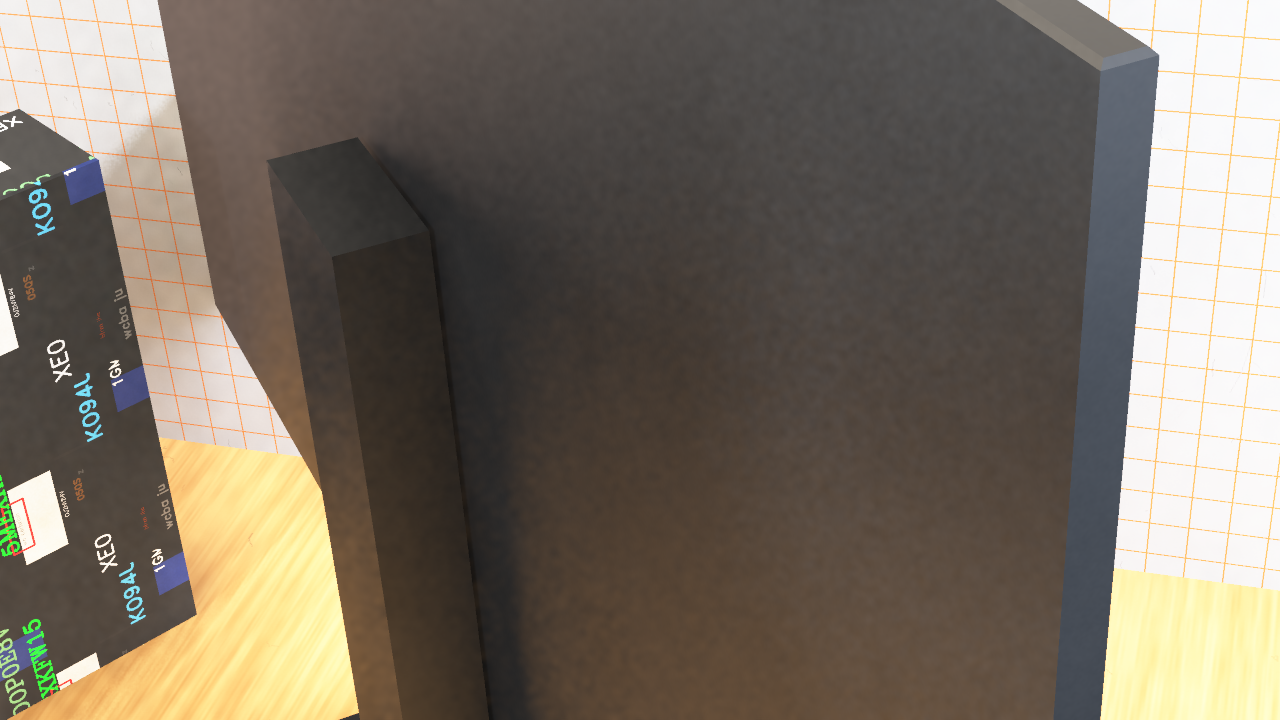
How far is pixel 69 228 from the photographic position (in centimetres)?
74.5

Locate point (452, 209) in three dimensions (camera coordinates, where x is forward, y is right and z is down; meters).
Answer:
(0.519, -0.044, -0.035)

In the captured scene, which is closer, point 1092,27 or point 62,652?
point 1092,27

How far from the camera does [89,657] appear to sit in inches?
32.54

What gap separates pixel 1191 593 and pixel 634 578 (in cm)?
42.8

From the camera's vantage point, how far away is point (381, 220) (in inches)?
21.41

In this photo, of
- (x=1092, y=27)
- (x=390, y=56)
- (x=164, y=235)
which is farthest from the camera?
(x=164, y=235)

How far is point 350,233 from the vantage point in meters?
0.539

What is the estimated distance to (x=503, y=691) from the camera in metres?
0.610

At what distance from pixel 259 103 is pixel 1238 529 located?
0.395m

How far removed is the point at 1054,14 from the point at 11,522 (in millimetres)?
593

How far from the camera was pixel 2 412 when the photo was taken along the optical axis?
2.481 feet

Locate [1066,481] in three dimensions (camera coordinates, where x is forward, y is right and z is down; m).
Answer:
(0.282, 0.055, 0.016)

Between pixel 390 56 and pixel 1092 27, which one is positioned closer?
pixel 1092 27

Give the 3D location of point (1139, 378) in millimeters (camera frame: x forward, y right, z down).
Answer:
(800, 182, 7)

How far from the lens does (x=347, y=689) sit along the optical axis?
817 mm

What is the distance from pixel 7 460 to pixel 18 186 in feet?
0.330

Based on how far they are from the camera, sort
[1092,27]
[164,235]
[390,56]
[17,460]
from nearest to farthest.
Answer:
[1092,27], [390,56], [17,460], [164,235]

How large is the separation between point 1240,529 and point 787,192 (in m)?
0.535

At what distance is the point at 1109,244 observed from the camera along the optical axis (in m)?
0.262

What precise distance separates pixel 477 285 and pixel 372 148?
0.076m

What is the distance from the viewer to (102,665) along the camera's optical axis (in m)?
0.833
